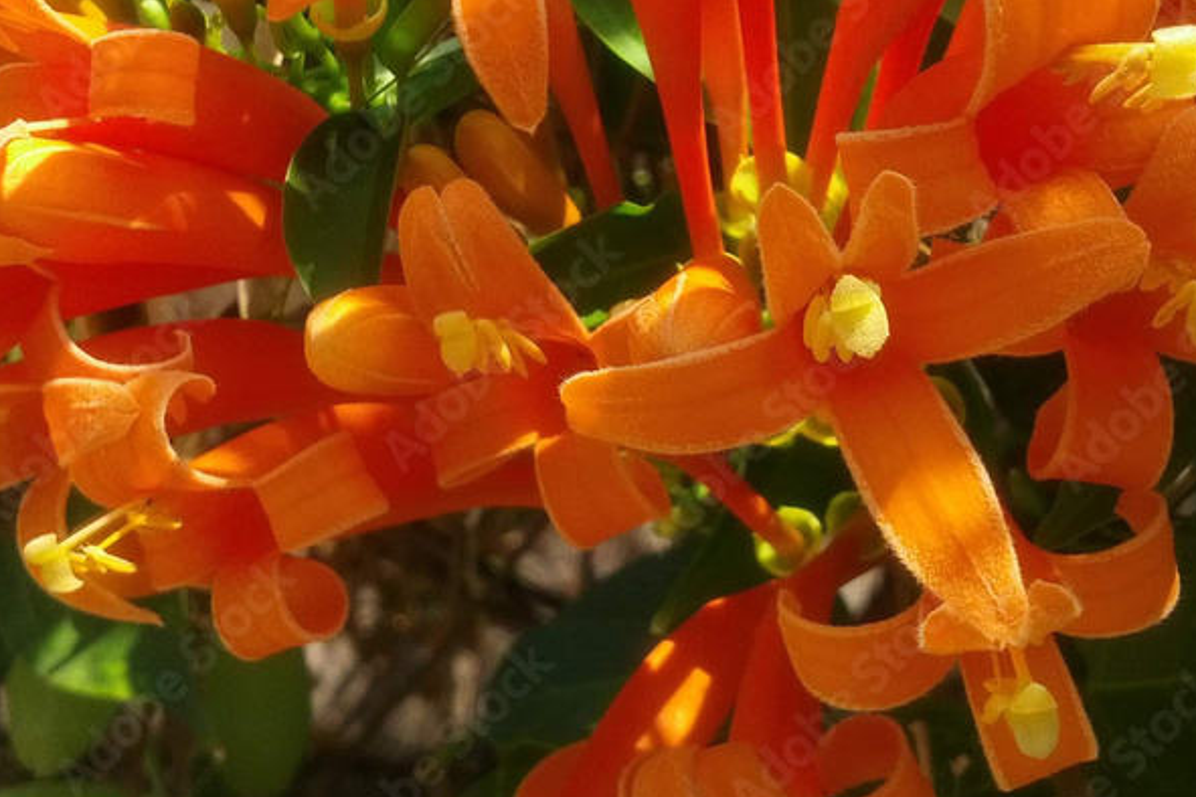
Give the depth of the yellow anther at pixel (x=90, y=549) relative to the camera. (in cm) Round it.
18 cm

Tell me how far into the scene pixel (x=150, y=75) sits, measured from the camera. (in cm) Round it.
18 cm

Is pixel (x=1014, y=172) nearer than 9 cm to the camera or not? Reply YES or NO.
NO

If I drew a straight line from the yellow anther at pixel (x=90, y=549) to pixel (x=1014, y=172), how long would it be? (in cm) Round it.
8 cm

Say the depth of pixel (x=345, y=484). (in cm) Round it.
18 cm

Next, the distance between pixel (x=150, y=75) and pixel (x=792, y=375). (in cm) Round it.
5 cm

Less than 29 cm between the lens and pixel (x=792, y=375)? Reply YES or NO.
YES

